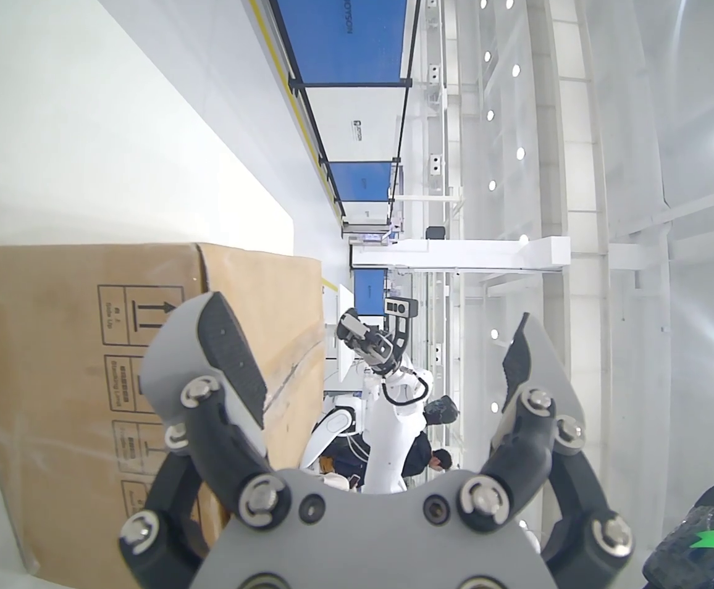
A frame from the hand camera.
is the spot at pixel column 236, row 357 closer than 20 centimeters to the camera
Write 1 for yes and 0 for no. 1
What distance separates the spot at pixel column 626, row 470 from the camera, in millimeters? Approx. 3742 millimeters.
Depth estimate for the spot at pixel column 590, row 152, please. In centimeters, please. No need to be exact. Approx. 442 centimeters.
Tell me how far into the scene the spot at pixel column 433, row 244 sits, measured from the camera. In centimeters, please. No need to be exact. Approx. 644 centimeters.
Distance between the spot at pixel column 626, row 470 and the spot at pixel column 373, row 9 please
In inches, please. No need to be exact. Approx. 245 inches.
